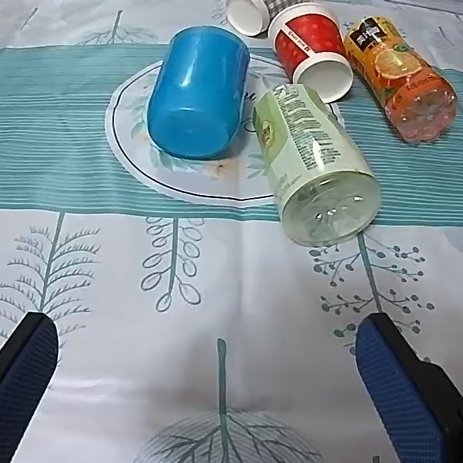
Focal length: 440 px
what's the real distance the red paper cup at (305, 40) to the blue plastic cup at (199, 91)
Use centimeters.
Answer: Around 12.3 cm.
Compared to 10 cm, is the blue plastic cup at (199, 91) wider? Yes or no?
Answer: No
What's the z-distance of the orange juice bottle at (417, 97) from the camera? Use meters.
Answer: I'd say 0.312 m.
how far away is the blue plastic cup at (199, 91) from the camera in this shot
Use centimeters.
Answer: 30.2 cm from the camera.
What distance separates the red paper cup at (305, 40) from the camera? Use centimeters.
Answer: The red paper cup at (305, 40) sits about 35.4 cm away.
